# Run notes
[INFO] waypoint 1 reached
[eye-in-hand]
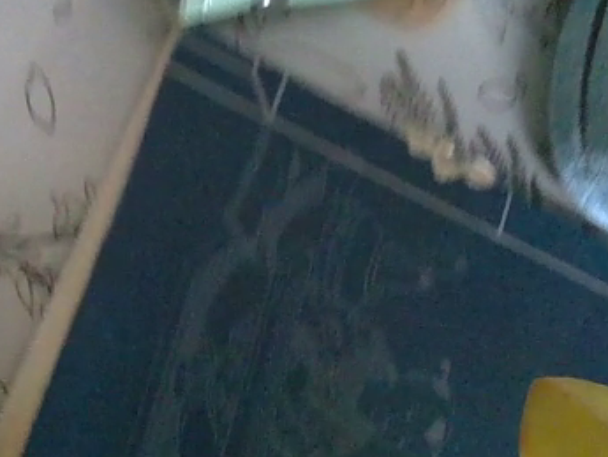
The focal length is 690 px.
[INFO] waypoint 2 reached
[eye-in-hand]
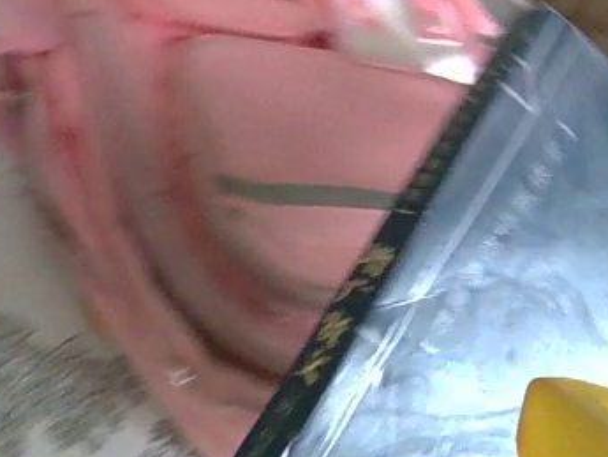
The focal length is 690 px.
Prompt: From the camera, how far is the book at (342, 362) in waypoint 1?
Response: I'd say 114 mm.

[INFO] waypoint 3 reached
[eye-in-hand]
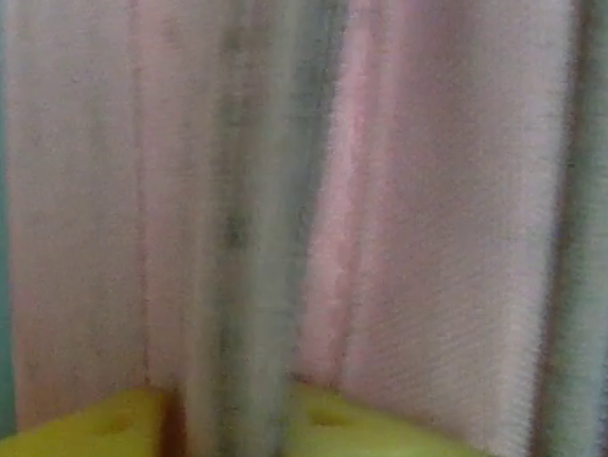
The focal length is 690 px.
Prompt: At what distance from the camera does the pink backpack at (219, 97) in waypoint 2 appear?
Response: It's 300 mm away.

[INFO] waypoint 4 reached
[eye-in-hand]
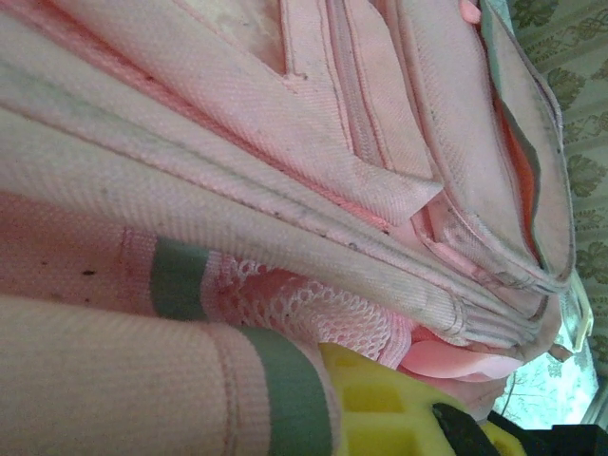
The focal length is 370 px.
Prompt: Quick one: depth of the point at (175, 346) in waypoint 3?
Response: Its depth is about 88 mm.

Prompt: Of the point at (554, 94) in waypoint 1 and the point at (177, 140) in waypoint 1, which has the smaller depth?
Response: The point at (177, 140) in waypoint 1 is nearer the lens.

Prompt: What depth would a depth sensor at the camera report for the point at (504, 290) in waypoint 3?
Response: Roughly 86 mm from the viewpoint.

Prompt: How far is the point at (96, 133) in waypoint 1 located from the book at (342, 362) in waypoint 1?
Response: That's roughly 54 mm.

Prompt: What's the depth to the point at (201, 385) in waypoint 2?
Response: 252 mm from the camera.

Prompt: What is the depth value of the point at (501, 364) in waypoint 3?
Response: It's roughly 88 mm from the lens.

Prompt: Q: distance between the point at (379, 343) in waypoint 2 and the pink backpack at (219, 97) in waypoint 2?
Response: It's about 205 mm.

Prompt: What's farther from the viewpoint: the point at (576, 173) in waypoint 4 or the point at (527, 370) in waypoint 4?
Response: I'd go with the point at (576, 173) in waypoint 4.

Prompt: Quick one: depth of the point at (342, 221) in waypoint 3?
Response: Maybe 87 mm.

